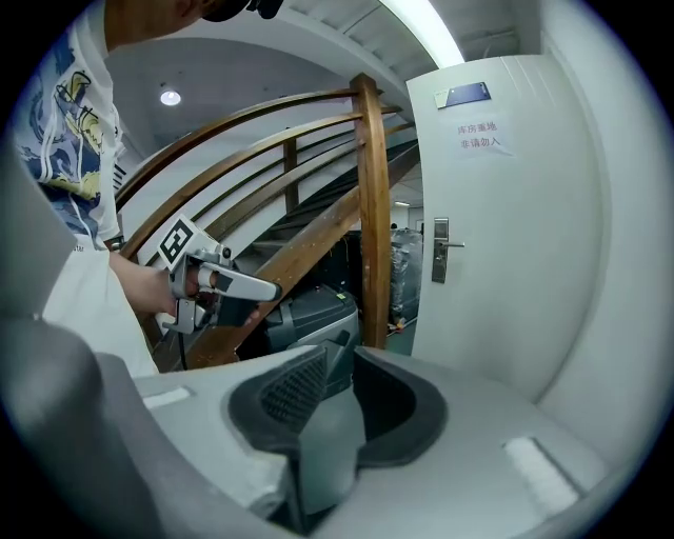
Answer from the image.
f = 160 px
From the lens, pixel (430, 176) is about 66.9 cm away.
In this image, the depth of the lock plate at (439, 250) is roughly 72.0 cm.
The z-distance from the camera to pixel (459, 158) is 53.9 cm.
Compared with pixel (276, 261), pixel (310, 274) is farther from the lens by 69.5 cm.
